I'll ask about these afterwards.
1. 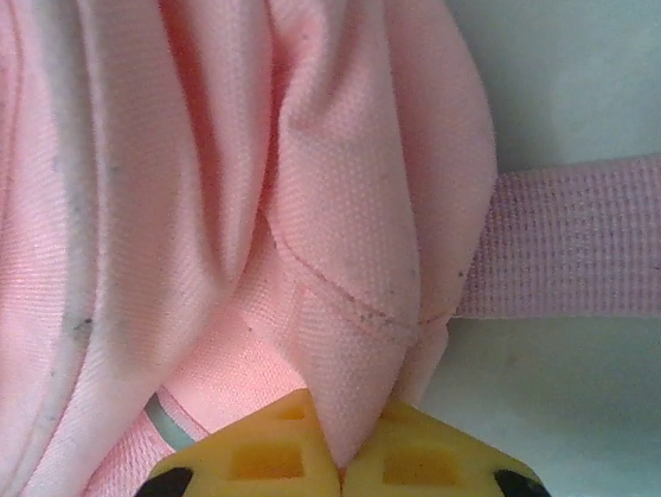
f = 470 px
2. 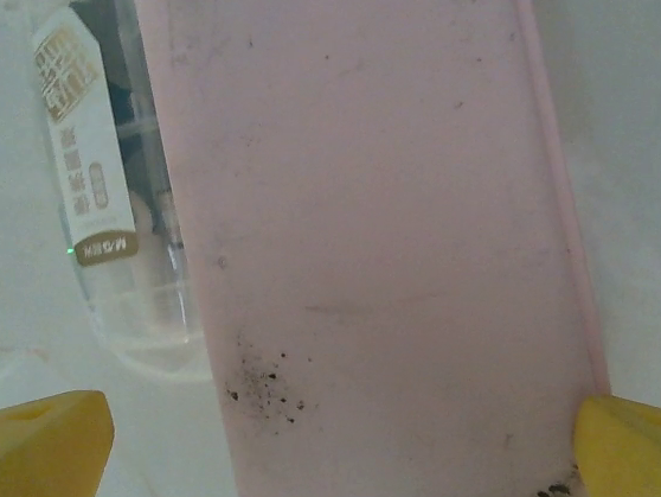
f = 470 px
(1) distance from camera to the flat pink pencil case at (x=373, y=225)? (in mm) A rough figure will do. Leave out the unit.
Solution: 95
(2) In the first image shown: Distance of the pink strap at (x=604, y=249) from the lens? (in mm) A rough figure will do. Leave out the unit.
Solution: 87
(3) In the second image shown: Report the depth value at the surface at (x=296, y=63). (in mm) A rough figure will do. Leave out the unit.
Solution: 96
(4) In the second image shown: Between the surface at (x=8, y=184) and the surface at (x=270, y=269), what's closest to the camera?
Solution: surface at (x=270, y=269)
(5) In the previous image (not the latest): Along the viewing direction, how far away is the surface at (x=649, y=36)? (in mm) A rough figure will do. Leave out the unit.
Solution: 68
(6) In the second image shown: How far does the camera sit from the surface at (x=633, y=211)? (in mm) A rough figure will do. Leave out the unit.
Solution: 115
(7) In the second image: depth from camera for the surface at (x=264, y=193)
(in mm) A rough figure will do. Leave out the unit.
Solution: 98
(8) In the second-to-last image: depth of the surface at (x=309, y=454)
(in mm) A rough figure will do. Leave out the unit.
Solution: 68
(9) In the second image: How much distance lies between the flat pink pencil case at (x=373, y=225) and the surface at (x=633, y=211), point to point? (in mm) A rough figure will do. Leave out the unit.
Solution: 70
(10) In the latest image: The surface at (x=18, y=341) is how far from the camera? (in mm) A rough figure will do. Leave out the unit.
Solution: 161
